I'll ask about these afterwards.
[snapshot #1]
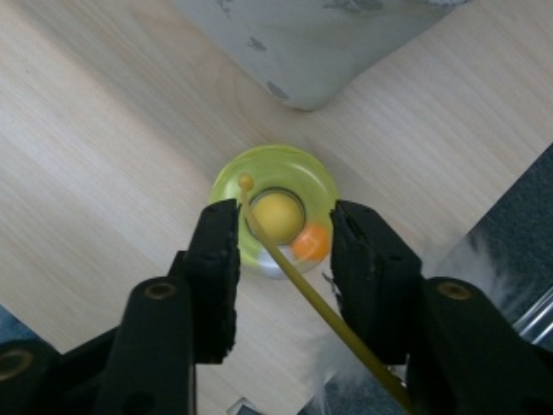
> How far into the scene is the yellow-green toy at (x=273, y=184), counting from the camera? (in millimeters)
231
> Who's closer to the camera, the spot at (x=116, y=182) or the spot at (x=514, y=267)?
spot at (x=116, y=182)
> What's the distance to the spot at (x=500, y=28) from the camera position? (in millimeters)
286
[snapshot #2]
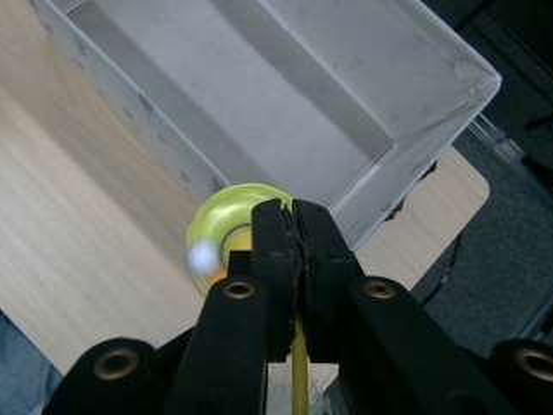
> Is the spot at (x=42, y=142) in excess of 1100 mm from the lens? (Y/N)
N
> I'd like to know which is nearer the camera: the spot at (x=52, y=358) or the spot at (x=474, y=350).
spot at (x=52, y=358)
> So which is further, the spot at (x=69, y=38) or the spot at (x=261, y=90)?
spot at (x=261, y=90)
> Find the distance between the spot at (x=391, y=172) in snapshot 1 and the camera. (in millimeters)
293
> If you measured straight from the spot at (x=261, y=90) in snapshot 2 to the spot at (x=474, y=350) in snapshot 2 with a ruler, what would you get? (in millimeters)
1121
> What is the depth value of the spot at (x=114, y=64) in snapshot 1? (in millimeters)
271
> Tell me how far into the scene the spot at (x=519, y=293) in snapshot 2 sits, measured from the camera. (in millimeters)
1270
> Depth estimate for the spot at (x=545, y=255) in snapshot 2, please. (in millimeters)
1307
